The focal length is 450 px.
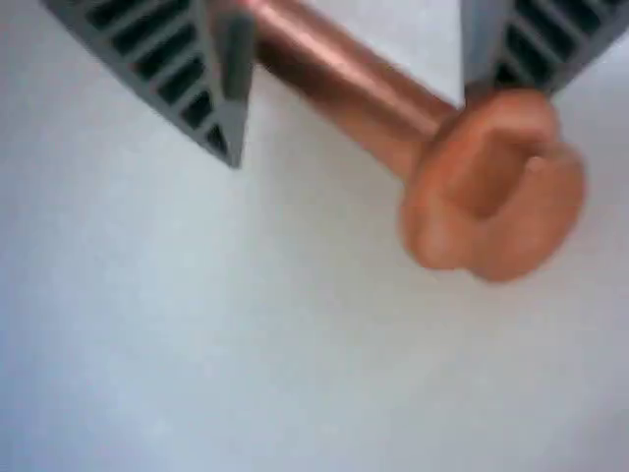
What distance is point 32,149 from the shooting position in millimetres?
112

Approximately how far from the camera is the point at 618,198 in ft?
0.490

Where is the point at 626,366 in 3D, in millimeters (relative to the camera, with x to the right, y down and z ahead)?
(130, 55, 180)

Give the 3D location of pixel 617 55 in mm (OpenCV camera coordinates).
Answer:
(94, -52, 133)

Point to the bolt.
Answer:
(472, 187)

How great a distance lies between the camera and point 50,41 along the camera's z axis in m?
0.105

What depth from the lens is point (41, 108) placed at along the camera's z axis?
109 mm

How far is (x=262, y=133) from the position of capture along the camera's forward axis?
12.3 cm

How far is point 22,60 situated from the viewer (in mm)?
104

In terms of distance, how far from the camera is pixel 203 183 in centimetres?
12.4

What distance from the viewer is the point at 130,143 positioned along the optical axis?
117 millimetres

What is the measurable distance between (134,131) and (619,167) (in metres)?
0.149
